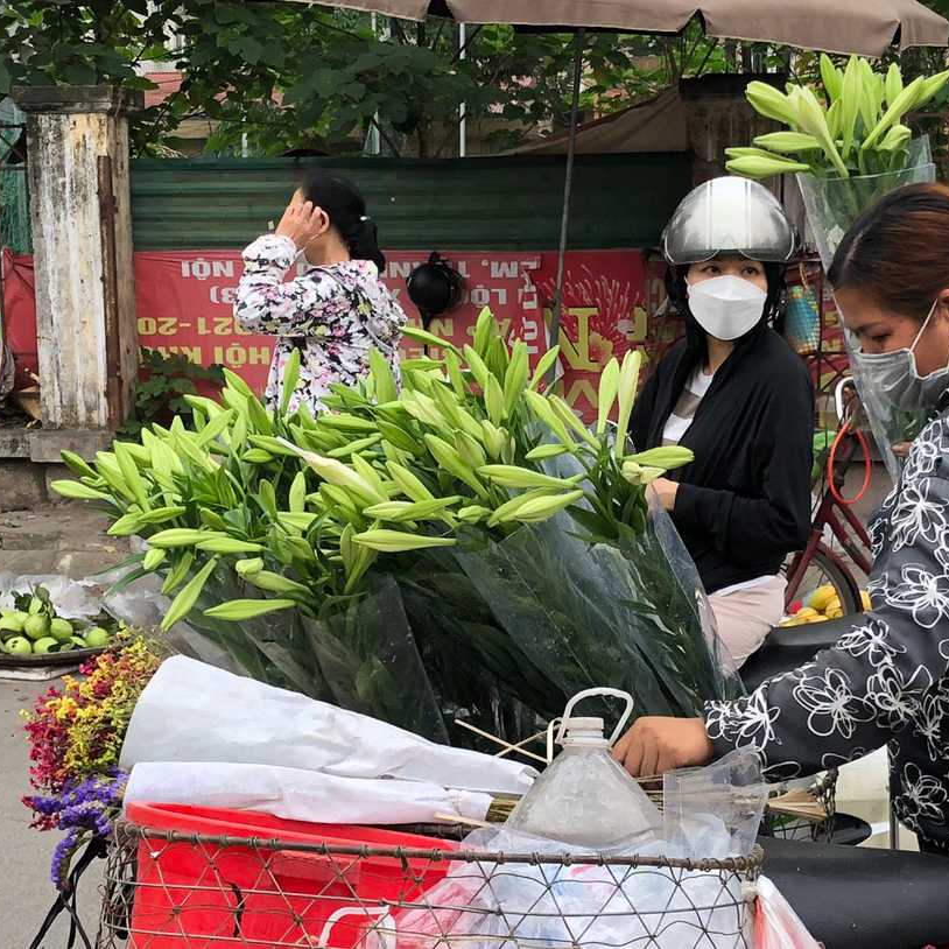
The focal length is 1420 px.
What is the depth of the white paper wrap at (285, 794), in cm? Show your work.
Edges: (127, 780), (486, 812)
Actual size ≈ 38.4 cm
Apparent size = √((486 − 127)² + (812 − 780)²) = 360 px
Depth = focal length × actual size / apparent size = 1420 × 38.4 / 360 = 151.5 cm
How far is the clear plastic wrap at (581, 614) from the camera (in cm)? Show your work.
Edges: (561, 512), (642, 714)
Actual size ≈ 26.3 cm
Apparent size = √((642 − 561)² + (714 − 512)²) = 218 px
Depth = focal length × actual size / apparent size = 1420 × 26.3 / 218 = 171.3 cm
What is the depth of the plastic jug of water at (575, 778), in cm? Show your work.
Edges: (599, 686), (600, 851)
Actual size ≈ 16.5 cm
Apparent size = √((600 − 599)² + (851 − 686)²) = 165 px
Depth = focal length × actual size / apparent size = 1420 × 16.5 / 165 = 142.0 cm
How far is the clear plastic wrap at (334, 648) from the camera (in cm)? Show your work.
Edges: (188, 622), (441, 712)
Actual size ≈ 32.8 cm
Apparent size = √((441 − 188)² + (712 − 622)²) = 269 px
Depth = focal length × actual size / apparent size = 1420 × 32.8 / 269 = 173.1 cm
